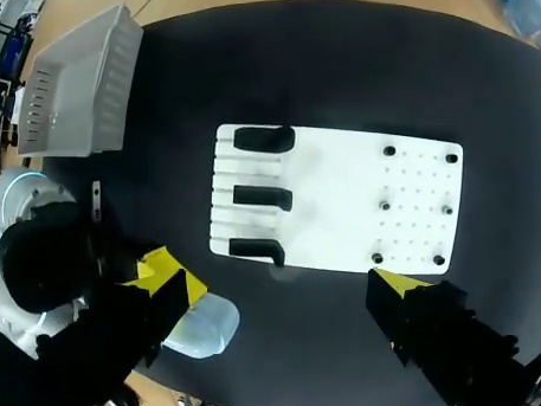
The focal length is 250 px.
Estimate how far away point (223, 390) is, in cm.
31.3
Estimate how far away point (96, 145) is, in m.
0.260
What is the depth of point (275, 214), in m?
0.279
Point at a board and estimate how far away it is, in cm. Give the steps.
Location: (337, 163)
Opposite edges: (329, 269), (341, 130)
Size in the image = √((341 - 329)² + (269 - 130)²) = 140 px
Real size ≈ 15.7 cm
Depth = focal length · real size / size in the image = 250 · 15.7 / 140 = 28.0 cm
